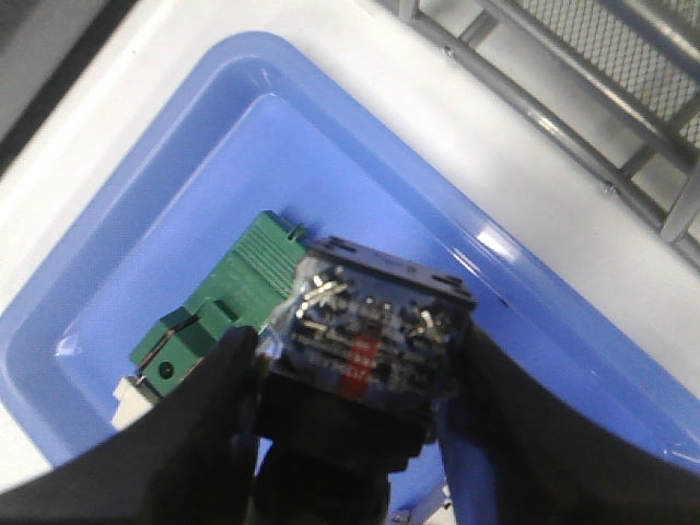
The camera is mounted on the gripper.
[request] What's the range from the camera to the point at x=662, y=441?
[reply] Roughly 0.251m.
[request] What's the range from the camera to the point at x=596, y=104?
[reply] Roughly 0.270m.
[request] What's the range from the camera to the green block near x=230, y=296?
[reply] Roughly 0.276m.
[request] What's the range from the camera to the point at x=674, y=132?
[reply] Roughly 0.184m.
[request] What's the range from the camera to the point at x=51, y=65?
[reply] Roughly 0.329m.
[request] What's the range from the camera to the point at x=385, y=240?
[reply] Roughly 0.292m.
